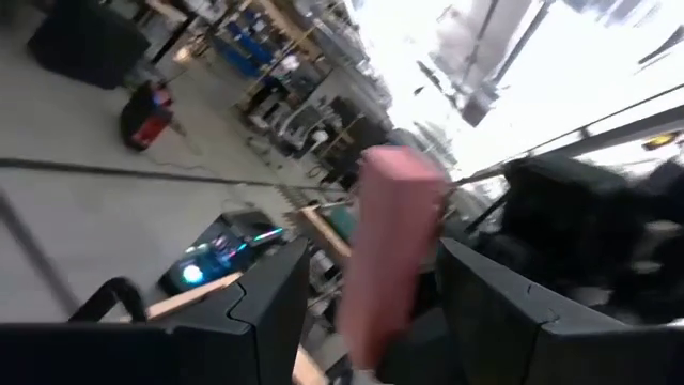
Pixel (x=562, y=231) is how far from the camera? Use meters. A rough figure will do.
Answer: It's about 0.16 meters away.
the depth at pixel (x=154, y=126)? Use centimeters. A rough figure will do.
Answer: Pixel (x=154, y=126) sits about 259 centimeters away.
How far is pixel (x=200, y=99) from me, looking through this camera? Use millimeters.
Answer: I'd estimate 4860 millimeters.
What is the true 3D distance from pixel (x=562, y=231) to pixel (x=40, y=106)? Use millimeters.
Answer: Best guess: 2892 millimeters.
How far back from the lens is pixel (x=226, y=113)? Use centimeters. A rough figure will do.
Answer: Depth: 527 centimeters.
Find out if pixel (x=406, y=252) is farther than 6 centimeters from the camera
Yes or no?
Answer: yes
